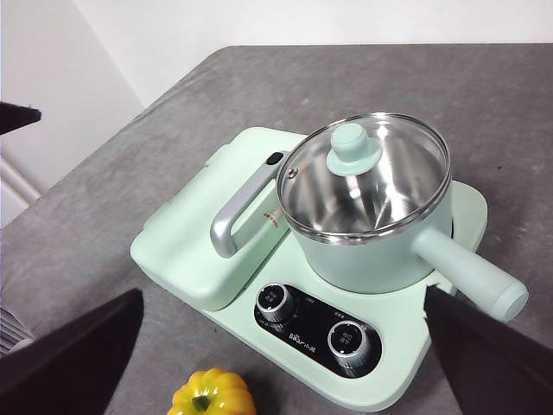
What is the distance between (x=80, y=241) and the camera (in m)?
0.67

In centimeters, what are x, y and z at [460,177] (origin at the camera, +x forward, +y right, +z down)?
(49.0, 22.2, -3.6)

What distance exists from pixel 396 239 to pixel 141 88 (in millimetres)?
1459

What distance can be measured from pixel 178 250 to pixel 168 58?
100.7cm

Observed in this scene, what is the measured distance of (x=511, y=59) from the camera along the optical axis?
2.010 ft

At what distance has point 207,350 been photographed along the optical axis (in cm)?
44.7

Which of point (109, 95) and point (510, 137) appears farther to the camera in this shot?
point (109, 95)

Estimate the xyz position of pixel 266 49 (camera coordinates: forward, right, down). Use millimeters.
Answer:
(949, -41, -381)

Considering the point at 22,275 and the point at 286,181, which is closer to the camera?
the point at 286,181

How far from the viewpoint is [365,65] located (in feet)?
2.46

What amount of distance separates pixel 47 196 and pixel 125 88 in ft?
2.83

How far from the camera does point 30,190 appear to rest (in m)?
1.38

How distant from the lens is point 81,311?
555 mm

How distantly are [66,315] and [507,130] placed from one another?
26.01 inches

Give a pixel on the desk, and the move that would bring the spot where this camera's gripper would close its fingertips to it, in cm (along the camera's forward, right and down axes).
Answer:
[111, 225], offset (55.0, -29.6, 0.3)

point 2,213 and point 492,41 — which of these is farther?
point 2,213

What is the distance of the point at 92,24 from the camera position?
138.7 cm

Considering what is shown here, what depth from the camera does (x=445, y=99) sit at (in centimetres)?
60.2
